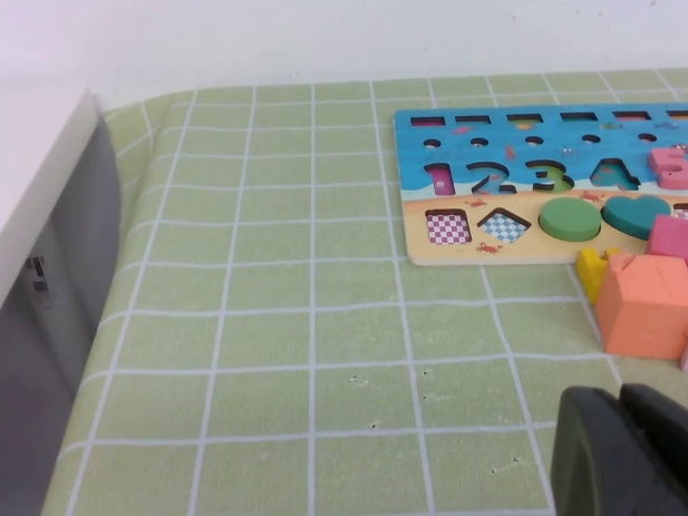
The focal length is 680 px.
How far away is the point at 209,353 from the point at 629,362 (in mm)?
200

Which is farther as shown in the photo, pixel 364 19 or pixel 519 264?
pixel 364 19

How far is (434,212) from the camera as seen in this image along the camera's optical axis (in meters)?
0.413

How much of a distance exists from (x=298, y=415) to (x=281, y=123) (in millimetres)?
272

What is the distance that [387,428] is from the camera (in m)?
0.294

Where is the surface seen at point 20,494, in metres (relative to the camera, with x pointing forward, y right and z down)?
(0.758, -0.357, 0.262)

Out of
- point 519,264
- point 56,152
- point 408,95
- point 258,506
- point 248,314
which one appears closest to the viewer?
point 258,506

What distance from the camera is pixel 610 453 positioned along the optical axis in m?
0.088

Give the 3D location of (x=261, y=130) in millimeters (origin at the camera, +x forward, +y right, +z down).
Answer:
(503, -61, -94)

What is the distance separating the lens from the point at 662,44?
566mm

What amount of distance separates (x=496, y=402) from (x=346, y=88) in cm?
33.0

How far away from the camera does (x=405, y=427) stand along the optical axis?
0.967 feet

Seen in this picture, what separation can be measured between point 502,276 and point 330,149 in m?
0.170

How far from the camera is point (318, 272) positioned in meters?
0.376

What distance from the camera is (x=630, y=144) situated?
46.3 centimetres

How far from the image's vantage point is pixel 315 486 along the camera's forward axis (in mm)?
274

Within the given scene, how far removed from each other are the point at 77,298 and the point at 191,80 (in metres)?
0.232

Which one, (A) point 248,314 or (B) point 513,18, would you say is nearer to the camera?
(A) point 248,314

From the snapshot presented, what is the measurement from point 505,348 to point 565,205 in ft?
0.377

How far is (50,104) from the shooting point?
535 millimetres

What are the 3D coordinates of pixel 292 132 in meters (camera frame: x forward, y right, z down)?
(0.501, -0.038, -0.093)

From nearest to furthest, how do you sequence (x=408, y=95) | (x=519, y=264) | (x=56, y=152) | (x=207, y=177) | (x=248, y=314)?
(x=248, y=314) < (x=519, y=264) < (x=207, y=177) < (x=56, y=152) < (x=408, y=95)

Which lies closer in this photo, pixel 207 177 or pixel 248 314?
pixel 248 314
